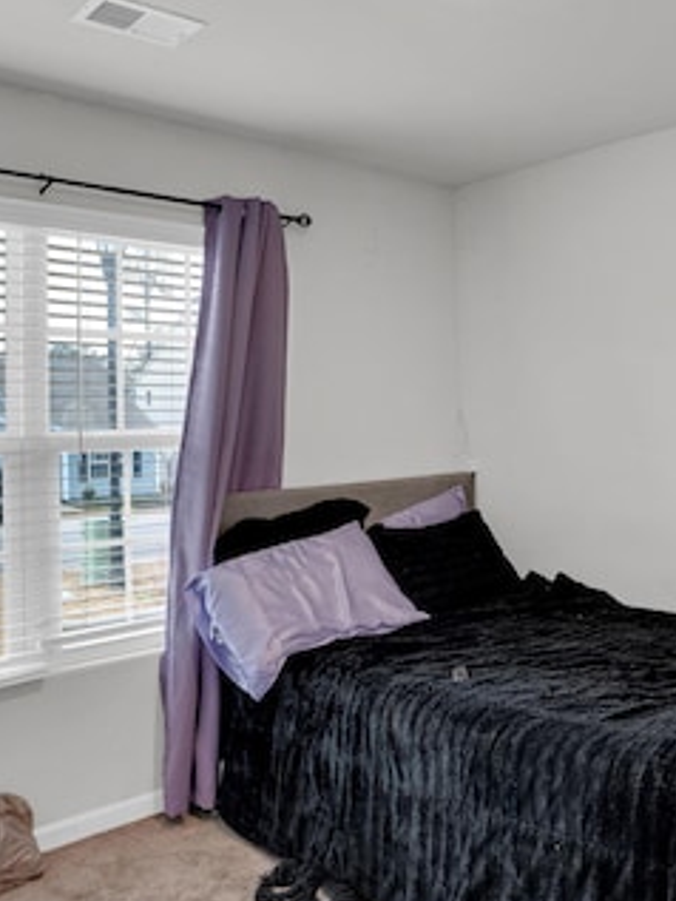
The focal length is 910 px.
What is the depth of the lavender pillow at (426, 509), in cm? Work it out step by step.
Edge pixels: (379, 525), (465, 487)
True size ≈ 37.7 cm
Size in the image = √((465 − 379)² + (525 − 487)²) = 94 px
Distance = focal length × true size / size in the image = 910 × 37.7 / 94 = 365.0 cm
